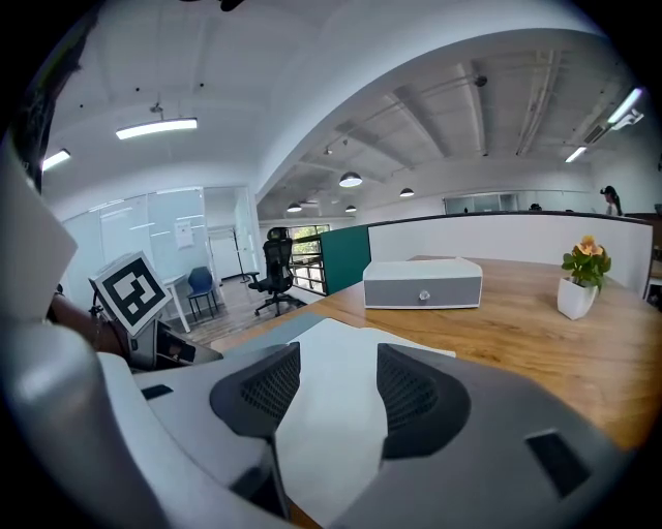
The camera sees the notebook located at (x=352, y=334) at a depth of 9 inches.
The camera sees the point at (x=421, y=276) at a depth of 11 inches.
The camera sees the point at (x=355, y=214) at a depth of 228 inches.
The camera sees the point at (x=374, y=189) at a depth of 213 inches.
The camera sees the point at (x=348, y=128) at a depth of 105 inches.
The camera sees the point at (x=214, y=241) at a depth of 152 inches.
